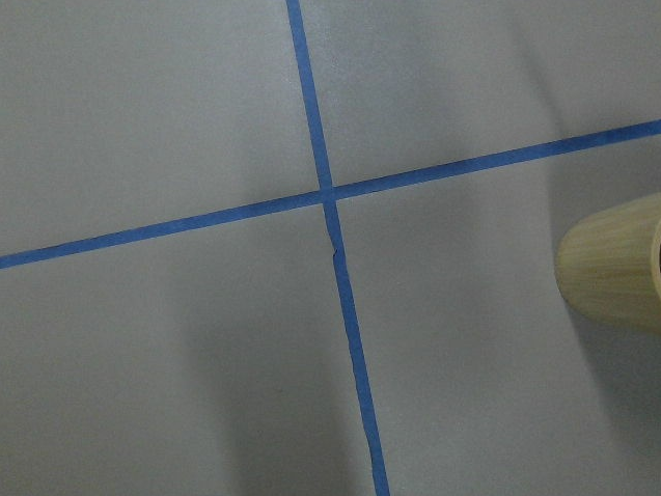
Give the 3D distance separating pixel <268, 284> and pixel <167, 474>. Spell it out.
seventeen centimetres

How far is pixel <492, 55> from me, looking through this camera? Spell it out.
thirty-six centimetres

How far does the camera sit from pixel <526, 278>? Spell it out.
thirty-five centimetres

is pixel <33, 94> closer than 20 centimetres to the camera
nope

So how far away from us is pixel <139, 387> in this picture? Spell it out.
thirty-eight centimetres

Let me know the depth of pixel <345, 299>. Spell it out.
thirty-six centimetres

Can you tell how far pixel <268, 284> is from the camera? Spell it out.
thirty-seven centimetres

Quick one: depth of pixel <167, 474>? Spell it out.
thirty-seven centimetres

